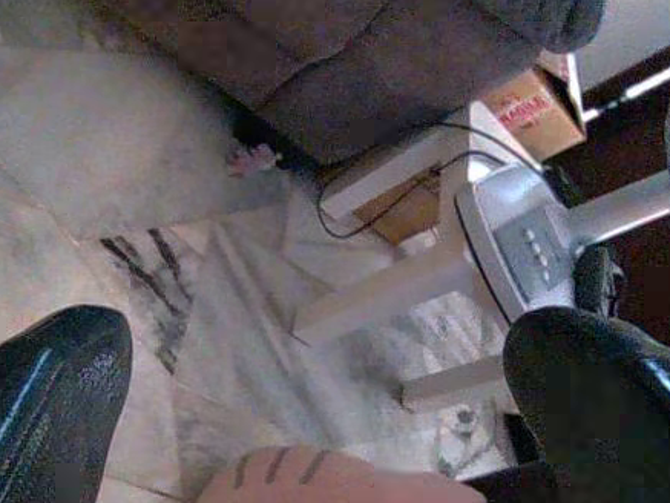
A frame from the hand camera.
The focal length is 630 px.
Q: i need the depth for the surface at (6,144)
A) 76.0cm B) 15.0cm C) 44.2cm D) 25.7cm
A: A
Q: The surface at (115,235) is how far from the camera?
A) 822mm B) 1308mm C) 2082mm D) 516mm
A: A
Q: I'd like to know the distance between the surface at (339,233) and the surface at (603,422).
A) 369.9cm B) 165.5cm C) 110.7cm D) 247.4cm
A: C
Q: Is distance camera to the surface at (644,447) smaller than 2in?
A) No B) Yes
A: A
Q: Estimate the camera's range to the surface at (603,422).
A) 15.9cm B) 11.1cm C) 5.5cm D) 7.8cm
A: D
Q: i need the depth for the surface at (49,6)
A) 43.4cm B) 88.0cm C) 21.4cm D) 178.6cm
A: B
